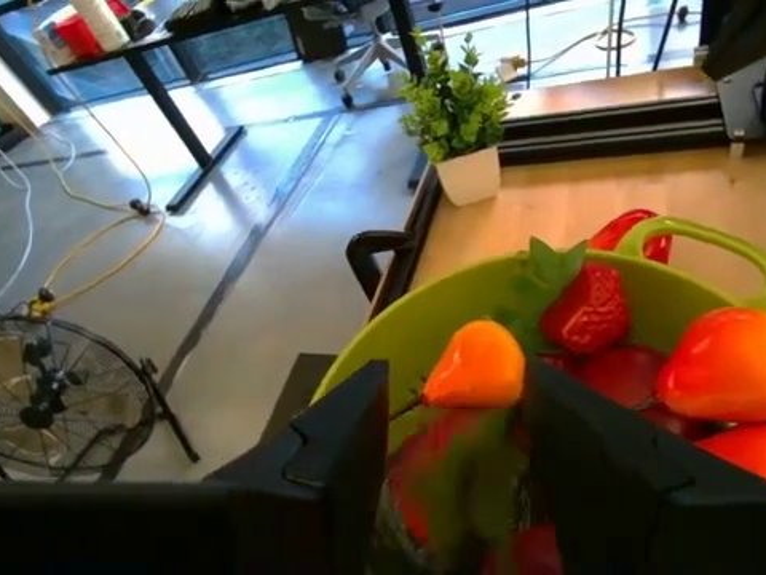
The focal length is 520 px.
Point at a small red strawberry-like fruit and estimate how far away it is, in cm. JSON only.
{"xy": [584, 320], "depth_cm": 17.0}
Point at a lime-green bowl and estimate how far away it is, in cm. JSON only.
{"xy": [404, 337], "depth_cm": 20.1}
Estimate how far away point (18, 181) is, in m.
3.630
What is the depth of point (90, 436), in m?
1.506
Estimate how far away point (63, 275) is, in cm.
251.6
